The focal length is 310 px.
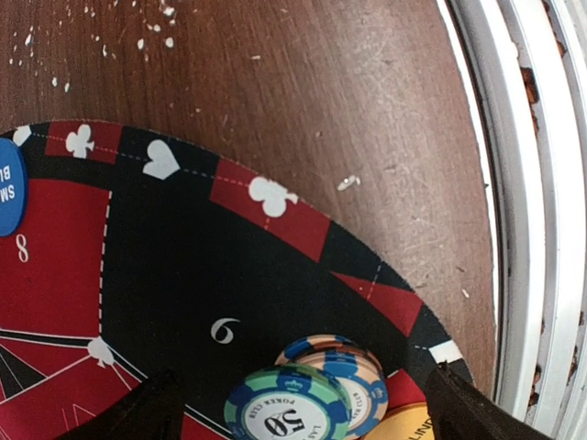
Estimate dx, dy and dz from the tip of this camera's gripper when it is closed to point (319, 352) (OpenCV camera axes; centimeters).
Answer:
(0.5, -1.1, 0.3)

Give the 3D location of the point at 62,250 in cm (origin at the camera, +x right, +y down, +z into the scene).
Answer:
(-10.5, 0.9, 10.7)

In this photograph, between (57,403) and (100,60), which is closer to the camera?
(100,60)

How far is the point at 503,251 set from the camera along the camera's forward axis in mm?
116

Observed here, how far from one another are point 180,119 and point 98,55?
0.053 metres

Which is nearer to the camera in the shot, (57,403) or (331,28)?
(331,28)

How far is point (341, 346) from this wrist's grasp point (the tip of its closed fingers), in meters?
0.019

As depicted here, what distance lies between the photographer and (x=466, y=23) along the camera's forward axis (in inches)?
3.63

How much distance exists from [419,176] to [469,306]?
57 mm

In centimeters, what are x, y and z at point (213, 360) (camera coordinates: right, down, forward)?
(-3.6, 5.3, 11.4)

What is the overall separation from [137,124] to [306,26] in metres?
0.072

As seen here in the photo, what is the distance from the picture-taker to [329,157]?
0.102 meters

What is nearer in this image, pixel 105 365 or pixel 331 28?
pixel 331 28

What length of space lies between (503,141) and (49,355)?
23.8 centimetres

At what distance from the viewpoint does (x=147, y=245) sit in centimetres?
10.6

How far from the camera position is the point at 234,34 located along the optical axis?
9.5 cm

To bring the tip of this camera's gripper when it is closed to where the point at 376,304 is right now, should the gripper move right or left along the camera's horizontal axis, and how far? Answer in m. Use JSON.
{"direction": "right", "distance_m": 0.026}

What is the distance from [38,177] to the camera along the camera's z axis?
0.102m

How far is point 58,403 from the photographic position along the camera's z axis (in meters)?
0.124

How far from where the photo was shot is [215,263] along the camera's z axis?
0.106 m

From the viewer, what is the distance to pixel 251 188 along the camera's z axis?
10.2cm

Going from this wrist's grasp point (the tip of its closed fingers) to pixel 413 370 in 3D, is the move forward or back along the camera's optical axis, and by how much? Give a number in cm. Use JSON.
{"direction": "forward", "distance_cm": 2.0}

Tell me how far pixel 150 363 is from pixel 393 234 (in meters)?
0.114

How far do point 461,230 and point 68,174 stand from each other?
159 mm

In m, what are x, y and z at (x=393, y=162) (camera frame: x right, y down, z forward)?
(0.031, -0.023, 0.102)
